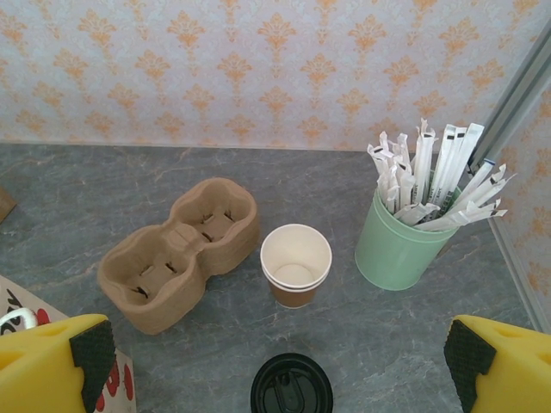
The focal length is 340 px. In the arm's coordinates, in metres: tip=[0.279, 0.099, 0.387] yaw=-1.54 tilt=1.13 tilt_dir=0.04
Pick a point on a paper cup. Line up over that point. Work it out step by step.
Paper cup: at (295, 267)
Going straight down, the gripper lands: below the image
Offset right in the image ≈ 0.019 m
Offset up in the image ≈ 0.208 m
Image right, in the arm's axes = (cos(yaw), sin(yaw)) = (cos(-1.54), sin(-1.54)) = (0.031, -1.000)
Image up, in the arm's axes = (-sin(yaw), cos(yaw)) = (1.000, 0.031)
Move = offset right × image right + offset up × image up = 0.019 × (0.031, -1.000) + 0.208 × (1.000, 0.031) = (0.209, -0.013) m
Target = tip + move = (0.279, 0.099) + (0.209, -0.013) = (0.488, 0.086) m
Distance to move = √(0.209² + (-0.013)²) = 0.209 m
Lined up to begin with (within 0.02 m)? 0.209 ≥ 0.02, so no
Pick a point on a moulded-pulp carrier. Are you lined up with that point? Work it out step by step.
Moulded-pulp carrier: at (181, 249)
Going straight down, the gripper lands: below the image
Offset right in the image ≈ -0.125 m
Offset up in the image ≈ 0.187 m
Image right, in the arm's axes = (cos(yaw), sin(yaw)) = (cos(-1.54), sin(-1.54)) = (0.031, -1.000)
Image up, in the arm's axes = (-sin(yaw), cos(yaw)) = (1.000, 0.031)
Move = offset right × image right + offset up × image up = -0.125 × (0.031, -1.000) + 0.187 × (1.000, 0.031) = (0.183, 0.131) m
Target = tip + move = (0.279, 0.099) + (0.183, 0.131) = (0.462, 0.230) m
Distance to move = √(0.183² + 0.131²) = 0.225 m
Lined up (within 0.02 m)? 0.225 ≥ 0.02, so no
